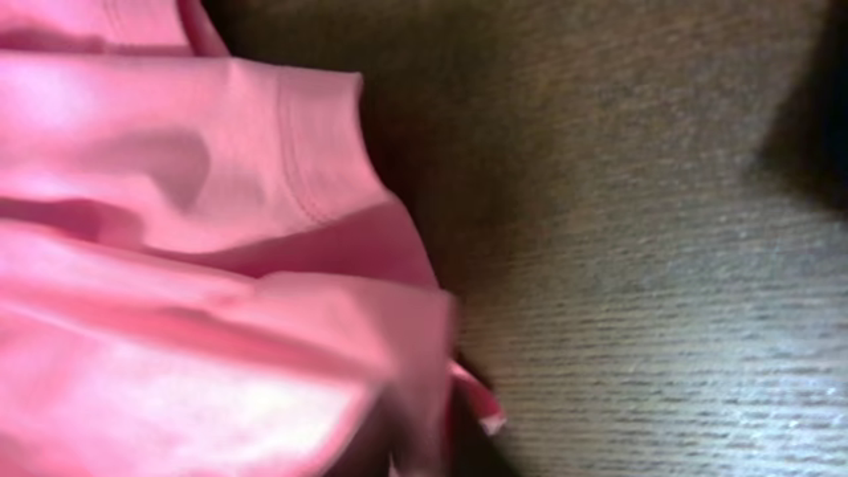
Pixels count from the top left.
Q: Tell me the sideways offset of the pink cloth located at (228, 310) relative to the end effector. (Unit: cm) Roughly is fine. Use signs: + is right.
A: -5
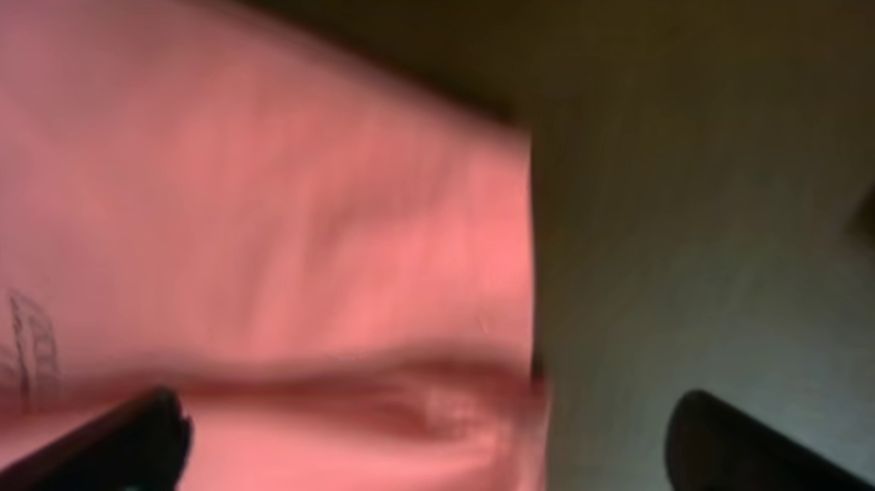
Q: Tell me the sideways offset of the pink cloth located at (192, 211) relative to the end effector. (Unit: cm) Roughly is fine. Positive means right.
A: -10
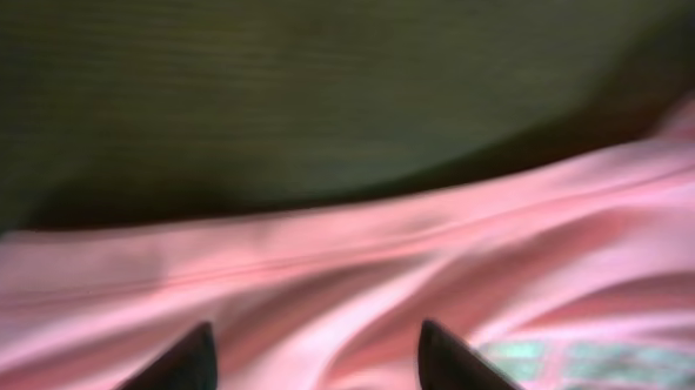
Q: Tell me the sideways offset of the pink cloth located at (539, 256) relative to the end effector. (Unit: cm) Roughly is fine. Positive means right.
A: 9
